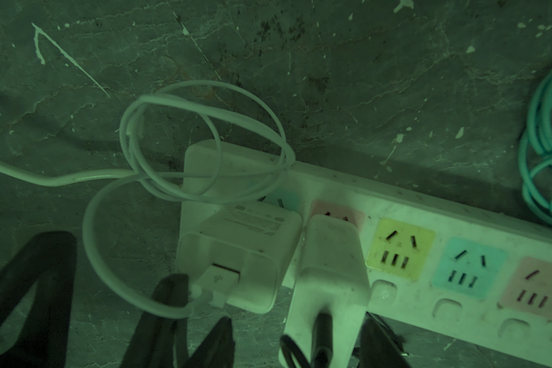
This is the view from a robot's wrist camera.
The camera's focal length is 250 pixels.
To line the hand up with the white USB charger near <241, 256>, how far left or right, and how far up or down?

The planar move that aligns the end effector with the white USB charger near <241, 256> is 2.2 cm left and 1.6 cm up.

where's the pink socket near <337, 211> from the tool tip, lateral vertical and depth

The displacement from the fingertips to the pink socket near <337, 211> in the end-effector frame is 2.6 cm right, 0.3 cm up and 7.0 cm forward.

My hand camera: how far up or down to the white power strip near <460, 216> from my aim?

Aligning the fingers with the white power strip near <460, 216>, as seen in the wrist camera, takes a vertical move of 0.5 cm up.

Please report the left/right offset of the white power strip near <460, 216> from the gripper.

Measured sideways from the fingers, the position of the white power strip near <460, 216> is 9.7 cm right.

